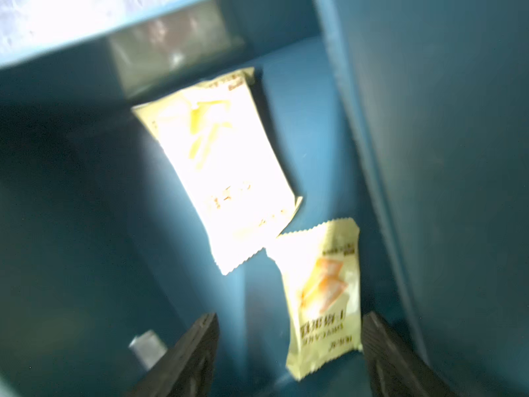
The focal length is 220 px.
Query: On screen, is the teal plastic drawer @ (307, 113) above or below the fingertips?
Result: In the picture, the teal plastic drawer @ (307, 113) is above the fingertips.
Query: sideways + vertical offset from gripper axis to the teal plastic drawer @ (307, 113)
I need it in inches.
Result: It's 0.3 in to the right and 2.8 in up in the gripper's frame.
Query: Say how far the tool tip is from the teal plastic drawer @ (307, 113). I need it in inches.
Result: Around 3.9 in, I'd say.
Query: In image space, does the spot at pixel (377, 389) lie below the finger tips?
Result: Yes.
